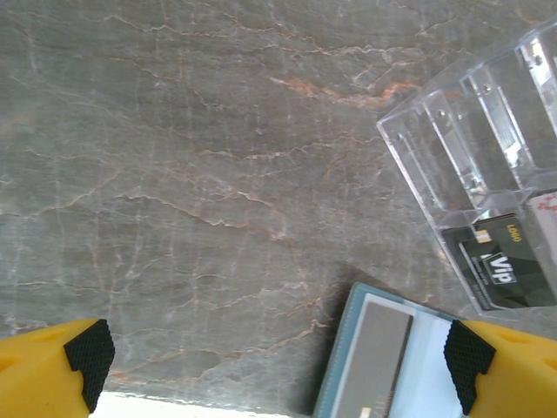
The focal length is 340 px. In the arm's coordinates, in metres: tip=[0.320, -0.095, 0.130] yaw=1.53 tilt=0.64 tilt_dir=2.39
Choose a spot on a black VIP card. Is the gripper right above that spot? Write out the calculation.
Black VIP card: at (492, 252)
Spot straight below the gripper: (191, 273)
Offset right in the picture: about 0.226 m
Offset up in the picture: about 0.003 m
Picture right, in the arm's axes = (cos(yaw), sin(yaw)) = (cos(1.53), sin(1.53)) = (0.041, 0.999)
Picture up, in the arm's axes = (-sin(yaw), cos(yaw)) = (-0.999, 0.041)
Move = offset right * picture right + offset up * picture up = 0.226 * (0.041, 0.999) + 0.003 * (-0.999, 0.041) = (0.006, 0.226) m
New position = tip + move = (0.320, -0.095) + (0.006, 0.226) = (0.326, 0.131) m
Length of the move = sqrt(0.006^2 + 0.226^2) = 0.226 m
Lined up (within 0.02 m)? 0.226 >= 0.02, so no
